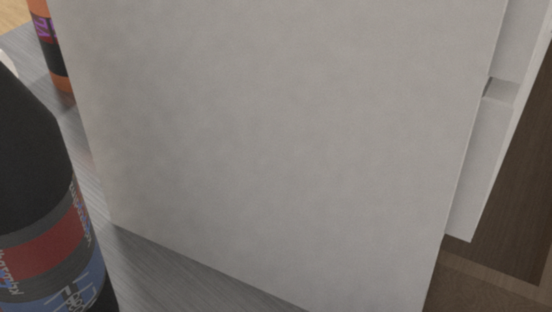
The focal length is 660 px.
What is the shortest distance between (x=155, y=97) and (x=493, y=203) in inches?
8.89

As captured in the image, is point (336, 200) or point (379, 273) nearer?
point (336, 200)

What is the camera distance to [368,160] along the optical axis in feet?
0.883

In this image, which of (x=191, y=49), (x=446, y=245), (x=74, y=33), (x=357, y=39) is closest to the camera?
(x=357, y=39)

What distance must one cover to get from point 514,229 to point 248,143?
19.2 centimetres

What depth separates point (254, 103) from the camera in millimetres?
279

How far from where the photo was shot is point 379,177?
27.2 cm

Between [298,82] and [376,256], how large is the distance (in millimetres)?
98

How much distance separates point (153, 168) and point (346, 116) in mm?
132

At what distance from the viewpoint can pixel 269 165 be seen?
11.89 inches

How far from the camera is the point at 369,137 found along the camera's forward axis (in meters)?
0.260

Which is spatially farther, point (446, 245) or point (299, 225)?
point (446, 245)

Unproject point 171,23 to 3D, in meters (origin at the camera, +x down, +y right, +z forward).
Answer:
(-0.054, -0.043, 0.272)

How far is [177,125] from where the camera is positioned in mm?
316

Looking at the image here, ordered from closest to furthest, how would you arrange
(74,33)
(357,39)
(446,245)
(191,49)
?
(357,39) → (191,49) → (74,33) → (446,245)

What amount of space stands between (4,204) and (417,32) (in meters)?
0.167

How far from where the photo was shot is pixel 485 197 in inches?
10.39

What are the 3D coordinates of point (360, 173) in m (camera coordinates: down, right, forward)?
(0.007, 0.035, 0.276)

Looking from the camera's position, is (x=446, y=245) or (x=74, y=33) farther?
(x=446, y=245)

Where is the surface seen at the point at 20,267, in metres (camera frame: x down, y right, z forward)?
(0.048, -0.109, 0.282)

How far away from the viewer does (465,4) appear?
203 mm

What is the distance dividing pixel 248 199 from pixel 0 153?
0.403 ft

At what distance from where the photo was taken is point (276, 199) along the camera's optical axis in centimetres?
31.7
